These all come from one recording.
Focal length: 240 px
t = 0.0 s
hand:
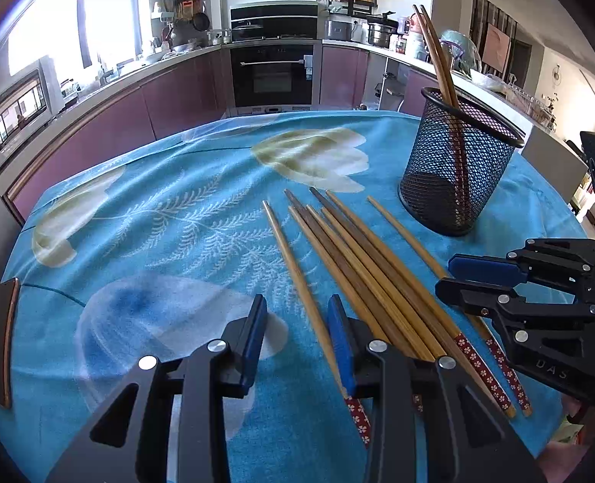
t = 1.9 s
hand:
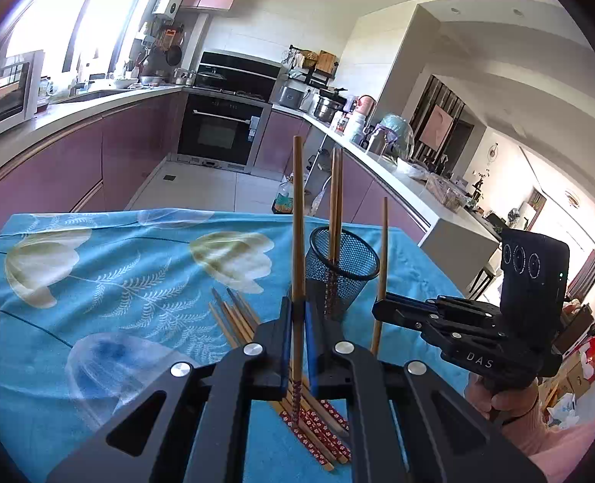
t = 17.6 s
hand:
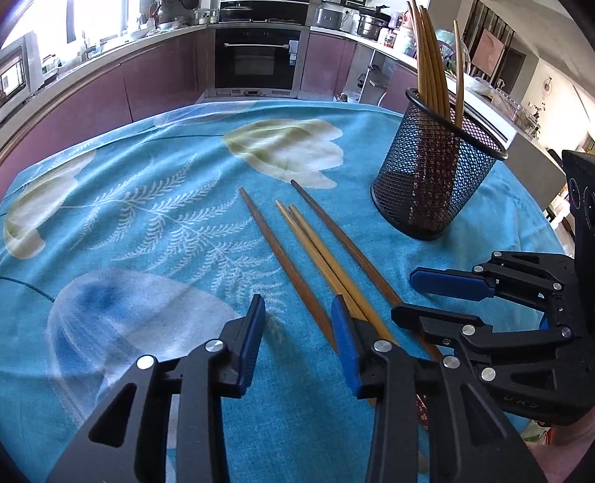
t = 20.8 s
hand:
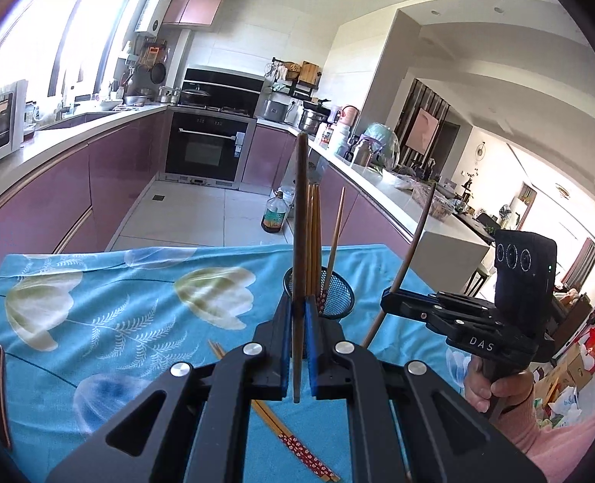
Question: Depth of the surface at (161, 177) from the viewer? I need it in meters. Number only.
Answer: 2.074

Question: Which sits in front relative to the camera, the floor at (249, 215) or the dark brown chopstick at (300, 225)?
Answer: dark brown chopstick

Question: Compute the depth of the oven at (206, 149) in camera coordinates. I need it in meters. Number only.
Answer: 2.071

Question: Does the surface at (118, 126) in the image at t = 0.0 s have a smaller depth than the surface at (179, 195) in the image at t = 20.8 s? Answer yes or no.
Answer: Yes

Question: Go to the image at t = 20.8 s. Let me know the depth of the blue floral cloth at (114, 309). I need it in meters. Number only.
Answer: 0.235

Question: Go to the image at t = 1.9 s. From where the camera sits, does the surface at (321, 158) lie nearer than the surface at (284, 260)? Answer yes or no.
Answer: No

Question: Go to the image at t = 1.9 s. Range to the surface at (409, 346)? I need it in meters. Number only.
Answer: 0.296

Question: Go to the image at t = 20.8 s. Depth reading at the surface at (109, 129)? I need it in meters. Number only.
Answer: 0.794

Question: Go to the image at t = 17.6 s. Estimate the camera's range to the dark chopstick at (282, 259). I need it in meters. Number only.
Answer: 0.147

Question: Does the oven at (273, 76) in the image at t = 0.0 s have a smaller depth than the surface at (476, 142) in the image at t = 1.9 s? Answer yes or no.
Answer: Yes

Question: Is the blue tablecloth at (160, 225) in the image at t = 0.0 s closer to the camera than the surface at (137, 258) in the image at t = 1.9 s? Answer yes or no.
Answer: Yes

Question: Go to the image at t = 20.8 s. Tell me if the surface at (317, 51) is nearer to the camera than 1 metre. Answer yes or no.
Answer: No

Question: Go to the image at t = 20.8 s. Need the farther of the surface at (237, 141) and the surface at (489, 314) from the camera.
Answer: surface at (237, 141)

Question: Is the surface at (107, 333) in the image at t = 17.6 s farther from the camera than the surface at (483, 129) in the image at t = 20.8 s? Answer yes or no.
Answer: No

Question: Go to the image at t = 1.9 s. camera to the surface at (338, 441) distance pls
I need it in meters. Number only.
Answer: 0.164

